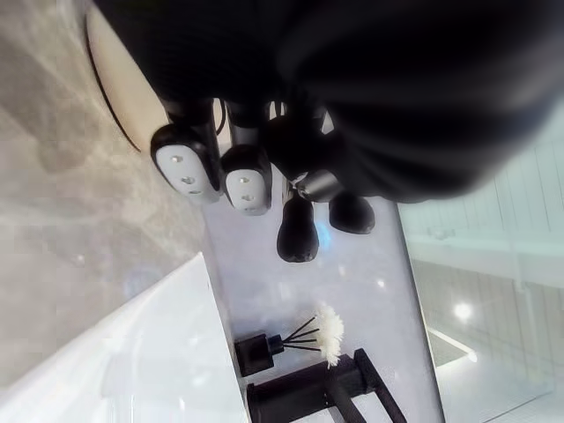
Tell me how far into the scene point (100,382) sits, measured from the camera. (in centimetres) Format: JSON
{"answer_cm": 8.5}

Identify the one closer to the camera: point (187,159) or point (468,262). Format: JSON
{"answer": "point (187,159)"}

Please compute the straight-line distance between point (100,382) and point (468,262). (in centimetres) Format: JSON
{"answer_cm": 53.2}

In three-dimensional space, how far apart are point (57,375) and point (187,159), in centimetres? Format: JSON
{"answer_cm": 7.0}

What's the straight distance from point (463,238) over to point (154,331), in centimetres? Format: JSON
{"answer_cm": 49.6}

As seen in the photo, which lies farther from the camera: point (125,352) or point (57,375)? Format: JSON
{"answer": "point (125,352)"}

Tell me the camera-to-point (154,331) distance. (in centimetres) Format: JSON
{"answer_cm": 15.2}

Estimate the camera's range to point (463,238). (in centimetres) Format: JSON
{"answer_cm": 46.3}

